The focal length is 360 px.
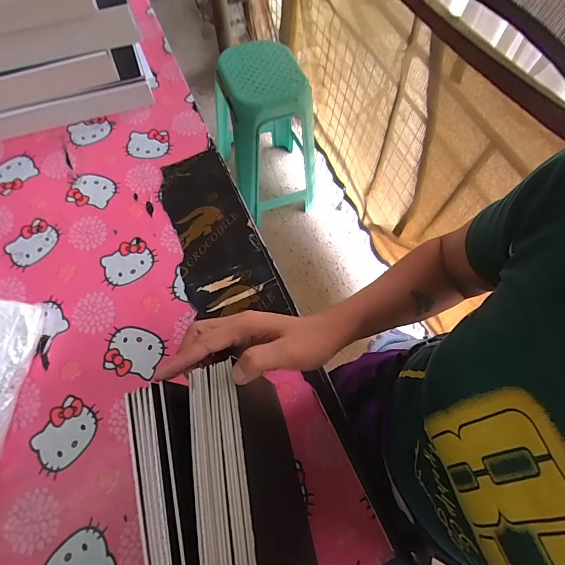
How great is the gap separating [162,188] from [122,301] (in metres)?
0.222

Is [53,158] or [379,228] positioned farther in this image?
[379,228]

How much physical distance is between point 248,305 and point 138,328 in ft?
0.563

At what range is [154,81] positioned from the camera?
29.79 inches

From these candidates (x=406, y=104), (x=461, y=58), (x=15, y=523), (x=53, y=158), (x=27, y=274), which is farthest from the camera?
(x=406, y=104)

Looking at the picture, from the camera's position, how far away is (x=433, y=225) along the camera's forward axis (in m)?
1.102

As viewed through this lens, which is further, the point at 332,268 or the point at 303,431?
the point at 332,268

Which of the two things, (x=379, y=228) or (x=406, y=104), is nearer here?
(x=406, y=104)

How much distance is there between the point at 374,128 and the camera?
4.250 ft

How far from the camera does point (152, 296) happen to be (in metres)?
0.583

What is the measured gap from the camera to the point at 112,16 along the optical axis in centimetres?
60.9

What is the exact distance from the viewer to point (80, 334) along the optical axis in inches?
21.95

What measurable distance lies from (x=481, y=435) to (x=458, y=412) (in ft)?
0.063

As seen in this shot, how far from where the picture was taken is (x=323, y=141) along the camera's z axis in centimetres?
169.9

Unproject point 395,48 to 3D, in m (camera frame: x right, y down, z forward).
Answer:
(0.338, -0.698, 1.021)

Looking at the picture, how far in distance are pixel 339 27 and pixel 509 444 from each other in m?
1.429

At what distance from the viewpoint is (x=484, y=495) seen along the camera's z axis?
246 millimetres

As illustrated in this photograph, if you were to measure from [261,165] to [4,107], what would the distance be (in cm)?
126.5

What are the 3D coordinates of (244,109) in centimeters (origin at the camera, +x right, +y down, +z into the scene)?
(-12.8, -59.0, 119.6)

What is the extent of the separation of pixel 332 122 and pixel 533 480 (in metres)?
1.604

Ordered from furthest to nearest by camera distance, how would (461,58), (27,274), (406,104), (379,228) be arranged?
(379,228)
(406,104)
(461,58)
(27,274)

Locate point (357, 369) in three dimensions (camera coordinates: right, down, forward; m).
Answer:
(0.122, 0.139, 0.575)

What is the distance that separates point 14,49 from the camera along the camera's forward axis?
62.2 cm
